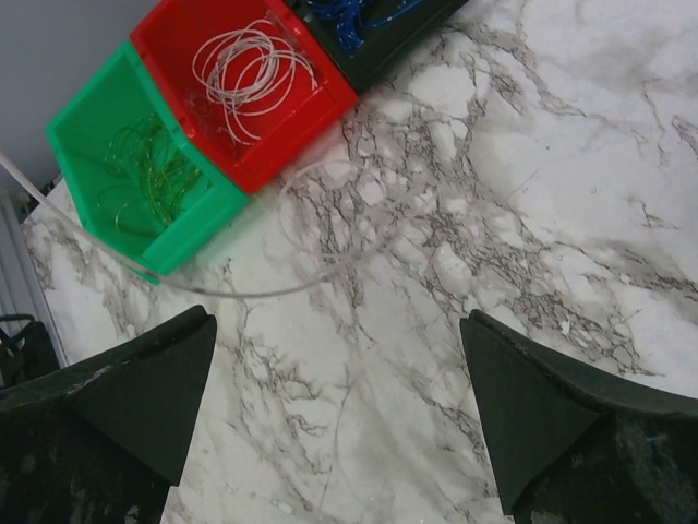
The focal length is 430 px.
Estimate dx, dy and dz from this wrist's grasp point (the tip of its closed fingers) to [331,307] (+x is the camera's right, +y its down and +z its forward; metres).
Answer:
(-0.011, 0.014, 0.194)

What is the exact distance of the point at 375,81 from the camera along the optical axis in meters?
0.365

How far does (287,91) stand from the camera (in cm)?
39.3

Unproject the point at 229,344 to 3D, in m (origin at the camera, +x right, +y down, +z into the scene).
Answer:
(-0.108, 0.069, 0.374)

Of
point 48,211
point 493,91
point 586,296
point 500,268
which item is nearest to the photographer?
point 586,296

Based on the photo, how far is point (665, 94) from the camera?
0.279 metres

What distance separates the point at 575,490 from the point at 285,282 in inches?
12.06

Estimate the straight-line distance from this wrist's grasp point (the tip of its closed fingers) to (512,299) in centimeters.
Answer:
18.4

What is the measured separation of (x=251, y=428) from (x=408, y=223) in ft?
0.690

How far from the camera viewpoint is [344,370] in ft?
1.081

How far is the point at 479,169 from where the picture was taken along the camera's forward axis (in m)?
0.317

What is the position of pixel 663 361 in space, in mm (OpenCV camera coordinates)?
(187, 58, 253)

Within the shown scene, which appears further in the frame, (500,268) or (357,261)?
(357,261)

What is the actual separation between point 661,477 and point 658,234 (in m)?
0.263

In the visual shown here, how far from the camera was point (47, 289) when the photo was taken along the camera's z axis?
1.583ft

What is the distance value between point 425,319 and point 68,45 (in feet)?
1.563

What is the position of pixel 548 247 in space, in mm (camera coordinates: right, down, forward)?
(133, -12, 290)

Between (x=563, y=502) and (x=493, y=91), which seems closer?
(x=563, y=502)

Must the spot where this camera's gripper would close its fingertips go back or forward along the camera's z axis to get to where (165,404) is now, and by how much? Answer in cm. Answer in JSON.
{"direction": "back", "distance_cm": 3.5}

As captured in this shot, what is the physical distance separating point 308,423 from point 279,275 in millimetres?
122

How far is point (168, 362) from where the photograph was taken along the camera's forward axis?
11.6 cm

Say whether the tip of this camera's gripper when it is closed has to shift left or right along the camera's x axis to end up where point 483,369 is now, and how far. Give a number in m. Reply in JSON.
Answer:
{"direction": "right", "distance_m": 0.044}

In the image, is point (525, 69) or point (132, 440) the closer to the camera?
point (132, 440)

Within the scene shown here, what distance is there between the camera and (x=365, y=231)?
0.343 metres

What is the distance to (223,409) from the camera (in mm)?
364

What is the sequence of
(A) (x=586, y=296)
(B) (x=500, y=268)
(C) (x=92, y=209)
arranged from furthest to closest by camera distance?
(C) (x=92, y=209), (B) (x=500, y=268), (A) (x=586, y=296)

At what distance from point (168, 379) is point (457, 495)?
0.240 metres
